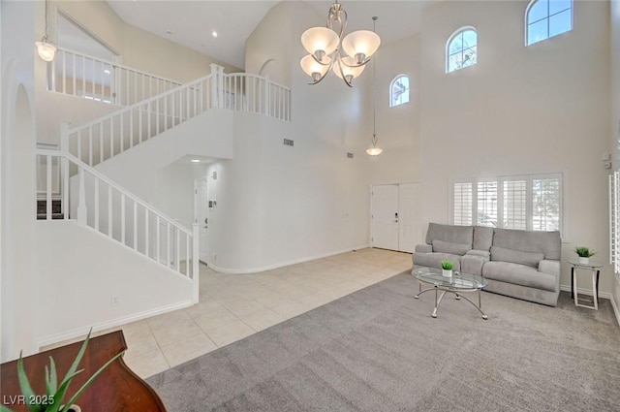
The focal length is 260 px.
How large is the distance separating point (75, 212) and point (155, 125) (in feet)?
7.45

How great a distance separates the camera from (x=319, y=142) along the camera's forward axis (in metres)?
6.70

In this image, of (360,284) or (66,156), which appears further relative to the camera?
(360,284)

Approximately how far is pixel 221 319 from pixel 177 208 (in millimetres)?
4110

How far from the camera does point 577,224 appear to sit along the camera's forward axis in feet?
13.5

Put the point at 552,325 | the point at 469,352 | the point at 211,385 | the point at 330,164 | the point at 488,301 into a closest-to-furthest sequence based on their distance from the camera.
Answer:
the point at 211,385
the point at 469,352
the point at 552,325
the point at 488,301
the point at 330,164

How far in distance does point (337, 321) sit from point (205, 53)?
851 cm

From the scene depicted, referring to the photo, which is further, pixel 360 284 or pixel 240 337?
pixel 360 284

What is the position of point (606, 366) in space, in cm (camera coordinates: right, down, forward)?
(267, 145, 230)

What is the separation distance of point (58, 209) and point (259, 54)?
18.8ft

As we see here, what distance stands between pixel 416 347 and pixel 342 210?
16.2 ft

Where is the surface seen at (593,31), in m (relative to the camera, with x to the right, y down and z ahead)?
(4.36, -2.68, 3.93)

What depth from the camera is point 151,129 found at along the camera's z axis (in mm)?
5121

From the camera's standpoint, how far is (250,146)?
534cm

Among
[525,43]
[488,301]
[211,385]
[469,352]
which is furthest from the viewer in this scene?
[525,43]

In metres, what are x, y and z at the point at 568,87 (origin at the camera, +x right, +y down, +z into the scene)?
(4.22, -1.93, 4.18)

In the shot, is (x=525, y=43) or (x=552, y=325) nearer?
(x=552, y=325)

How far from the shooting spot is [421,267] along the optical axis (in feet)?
16.4

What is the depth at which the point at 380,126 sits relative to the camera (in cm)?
796

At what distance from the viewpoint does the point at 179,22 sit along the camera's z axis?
649cm

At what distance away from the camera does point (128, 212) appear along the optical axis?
4.08 m

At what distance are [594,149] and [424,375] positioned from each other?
14.7ft

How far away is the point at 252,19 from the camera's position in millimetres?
6699
